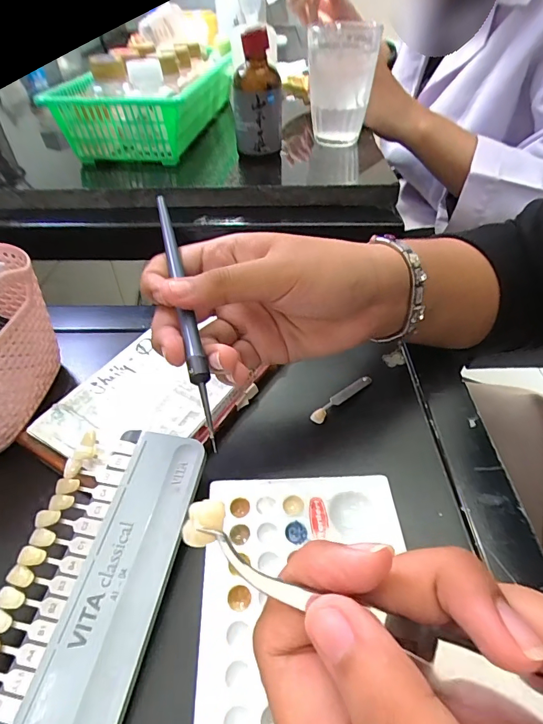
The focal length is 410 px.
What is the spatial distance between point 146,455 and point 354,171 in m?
0.371

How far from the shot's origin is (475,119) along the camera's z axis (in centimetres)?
51.3

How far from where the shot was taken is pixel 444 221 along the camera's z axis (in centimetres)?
54.1

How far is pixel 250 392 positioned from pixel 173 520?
3.76 inches

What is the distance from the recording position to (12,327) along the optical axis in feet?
0.729

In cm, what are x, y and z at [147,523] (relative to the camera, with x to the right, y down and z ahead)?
(-5.9, 7.6, 19.6)

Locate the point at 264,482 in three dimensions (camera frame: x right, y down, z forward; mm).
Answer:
(-4, 63, 216)

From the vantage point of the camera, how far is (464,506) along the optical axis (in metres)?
0.219

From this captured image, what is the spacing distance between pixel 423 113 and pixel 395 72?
0.792 ft

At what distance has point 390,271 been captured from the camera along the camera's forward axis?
0.217m

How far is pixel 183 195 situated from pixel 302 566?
12.80 inches

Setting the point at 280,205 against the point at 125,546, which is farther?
the point at 280,205

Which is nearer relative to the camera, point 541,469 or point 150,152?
point 541,469

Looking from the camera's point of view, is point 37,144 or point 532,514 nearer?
point 532,514

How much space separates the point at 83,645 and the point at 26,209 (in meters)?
0.340

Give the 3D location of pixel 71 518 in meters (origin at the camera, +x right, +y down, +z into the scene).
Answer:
(-0.096, 0.075, 0.199)

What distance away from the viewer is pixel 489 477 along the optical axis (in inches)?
8.94

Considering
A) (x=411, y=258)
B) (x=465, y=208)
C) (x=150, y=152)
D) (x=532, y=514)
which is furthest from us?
(x=465, y=208)

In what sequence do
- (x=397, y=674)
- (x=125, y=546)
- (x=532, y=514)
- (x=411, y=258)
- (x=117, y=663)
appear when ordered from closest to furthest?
(x=397, y=674) < (x=117, y=663) < (x=125, y=546) < (x=411, y=258) < (x=532, y=514)

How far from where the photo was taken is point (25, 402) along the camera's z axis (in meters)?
0.243

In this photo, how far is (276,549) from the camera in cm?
19.3

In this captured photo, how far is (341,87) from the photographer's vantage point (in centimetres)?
38.5

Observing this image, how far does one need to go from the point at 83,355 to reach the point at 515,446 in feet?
1.211
